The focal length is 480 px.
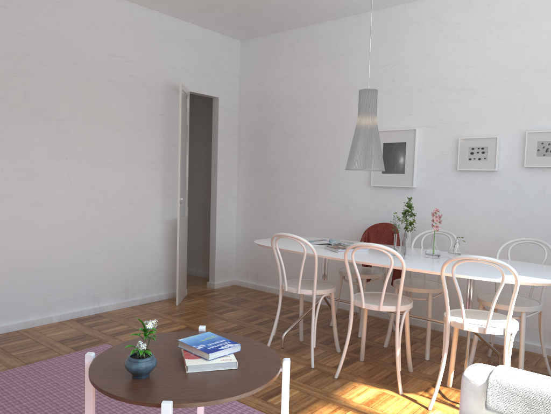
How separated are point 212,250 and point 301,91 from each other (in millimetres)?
2075

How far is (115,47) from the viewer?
440 centimetres

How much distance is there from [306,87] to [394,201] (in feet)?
5.16

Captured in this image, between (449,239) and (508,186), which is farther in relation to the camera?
(449,239)

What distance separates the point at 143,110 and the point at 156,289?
71.2 inches

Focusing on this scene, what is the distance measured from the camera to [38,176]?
3.95 meters

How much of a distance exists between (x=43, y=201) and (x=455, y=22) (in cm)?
378

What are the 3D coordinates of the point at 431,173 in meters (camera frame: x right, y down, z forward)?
(1.38, -0.37, 4.22)

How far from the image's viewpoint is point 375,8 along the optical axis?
14.7 feet

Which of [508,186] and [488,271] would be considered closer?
[488,271]

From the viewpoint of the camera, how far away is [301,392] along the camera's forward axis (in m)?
2.90

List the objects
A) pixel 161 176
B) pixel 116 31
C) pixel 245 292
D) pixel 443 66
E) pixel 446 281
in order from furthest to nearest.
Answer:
pixel 245 292 > pixel 161 176 > pixel 116 31 > pixel 443 66 > pixel 446 281

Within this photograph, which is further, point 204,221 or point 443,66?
point 204,221

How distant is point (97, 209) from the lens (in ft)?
14.4

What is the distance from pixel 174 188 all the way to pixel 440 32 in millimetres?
2954

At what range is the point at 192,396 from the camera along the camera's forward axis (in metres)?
1.32

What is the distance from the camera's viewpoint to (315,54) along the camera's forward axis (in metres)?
4.96

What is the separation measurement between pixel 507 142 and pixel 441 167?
562mm

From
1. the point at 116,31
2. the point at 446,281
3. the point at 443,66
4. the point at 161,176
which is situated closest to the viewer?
the point at 446,281

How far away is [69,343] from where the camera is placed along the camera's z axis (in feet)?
11.9

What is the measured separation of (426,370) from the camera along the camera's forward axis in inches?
130

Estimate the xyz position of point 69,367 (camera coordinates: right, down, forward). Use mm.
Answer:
(-1359, 1002, 3141)

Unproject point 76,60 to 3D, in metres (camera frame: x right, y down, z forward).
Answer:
(-1.72, -1.34, 4.13)
